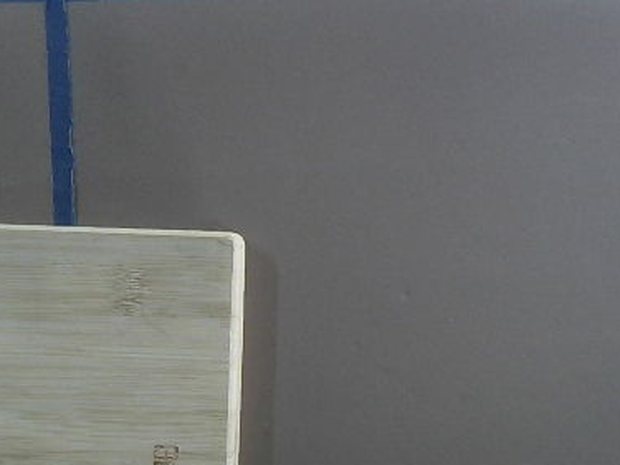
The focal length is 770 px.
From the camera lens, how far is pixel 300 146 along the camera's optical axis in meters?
0.334

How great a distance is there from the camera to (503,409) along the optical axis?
32.6 centimetres

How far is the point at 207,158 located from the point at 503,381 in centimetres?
16.0

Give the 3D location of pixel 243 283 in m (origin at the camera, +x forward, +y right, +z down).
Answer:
(0.324, -0.027, 0.021)

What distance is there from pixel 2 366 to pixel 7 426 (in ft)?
0.078

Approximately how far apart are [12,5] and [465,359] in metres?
0.244

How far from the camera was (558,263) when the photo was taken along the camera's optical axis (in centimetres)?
32.8

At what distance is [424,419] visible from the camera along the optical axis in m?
0.328

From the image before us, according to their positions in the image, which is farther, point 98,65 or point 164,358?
point 98,65

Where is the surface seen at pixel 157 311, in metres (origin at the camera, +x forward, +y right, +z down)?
(0.319, -0.061, 0.032)

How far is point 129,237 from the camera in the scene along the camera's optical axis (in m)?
0.321

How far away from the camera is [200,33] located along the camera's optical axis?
1.107ft

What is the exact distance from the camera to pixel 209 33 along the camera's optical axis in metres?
0.337

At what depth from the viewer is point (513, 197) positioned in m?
0.330

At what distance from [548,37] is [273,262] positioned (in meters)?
0.155

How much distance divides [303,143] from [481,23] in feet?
0.308

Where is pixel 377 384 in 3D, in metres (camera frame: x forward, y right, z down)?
(0.329, 0.029, 0.066)

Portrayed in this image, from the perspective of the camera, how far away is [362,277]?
0.331 meters

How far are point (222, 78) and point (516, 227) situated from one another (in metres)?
0.142

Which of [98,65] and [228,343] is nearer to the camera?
[228,343]
